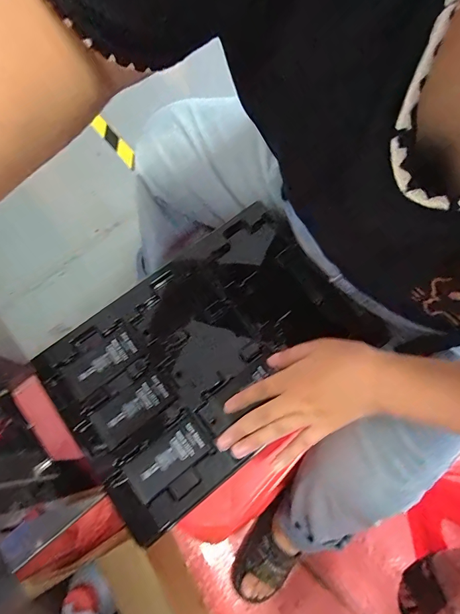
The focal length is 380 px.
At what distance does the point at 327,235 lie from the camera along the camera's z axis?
40.1 cm

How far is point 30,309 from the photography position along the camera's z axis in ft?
3.379

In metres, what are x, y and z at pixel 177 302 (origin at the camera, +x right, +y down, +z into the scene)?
(-0.060, -0.005, 0.439)

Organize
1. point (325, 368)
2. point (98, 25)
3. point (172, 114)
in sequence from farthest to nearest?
point (172, 114) → point (325, 368) → point (98, 25)

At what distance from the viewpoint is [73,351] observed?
0.421 meters

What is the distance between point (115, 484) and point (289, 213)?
13.53 inches

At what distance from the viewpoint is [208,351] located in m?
0.419

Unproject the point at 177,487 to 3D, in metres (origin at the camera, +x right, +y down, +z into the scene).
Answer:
(-0.052, 0.177, 0.372)

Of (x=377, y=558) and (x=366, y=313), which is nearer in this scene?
(x=366, y=313)

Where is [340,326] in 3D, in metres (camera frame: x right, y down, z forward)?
(0.123, 0.022, 0.423)

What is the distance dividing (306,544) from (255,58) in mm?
736

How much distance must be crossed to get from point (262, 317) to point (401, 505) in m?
0.302

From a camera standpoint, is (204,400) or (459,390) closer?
(459,390)

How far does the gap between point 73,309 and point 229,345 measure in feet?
2.592

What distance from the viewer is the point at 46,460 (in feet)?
1.097

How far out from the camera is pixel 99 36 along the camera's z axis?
0.715 ft

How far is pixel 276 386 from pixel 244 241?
7.34 inches

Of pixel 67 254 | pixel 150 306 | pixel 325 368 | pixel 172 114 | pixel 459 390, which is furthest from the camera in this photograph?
pixel 67 254

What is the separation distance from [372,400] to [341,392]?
28 mm

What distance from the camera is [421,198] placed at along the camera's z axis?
0.184 m

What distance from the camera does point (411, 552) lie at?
0.798m

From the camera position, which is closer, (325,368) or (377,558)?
(325,368)

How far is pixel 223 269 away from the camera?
0.452 meters
